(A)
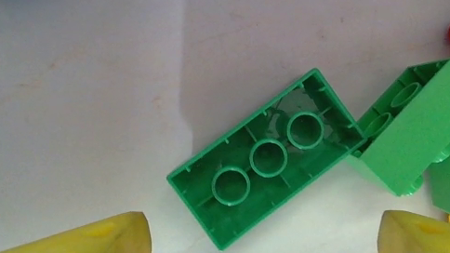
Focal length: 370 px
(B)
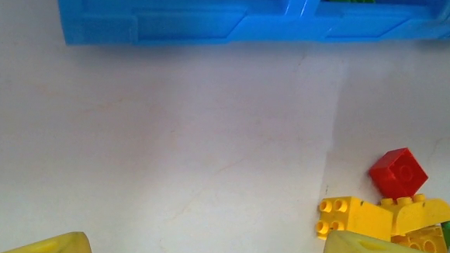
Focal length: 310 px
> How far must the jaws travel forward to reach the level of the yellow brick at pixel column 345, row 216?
10.0 centimeters
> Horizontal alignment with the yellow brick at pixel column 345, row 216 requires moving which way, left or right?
right
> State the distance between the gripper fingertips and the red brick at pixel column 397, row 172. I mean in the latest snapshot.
22.1 centimeters
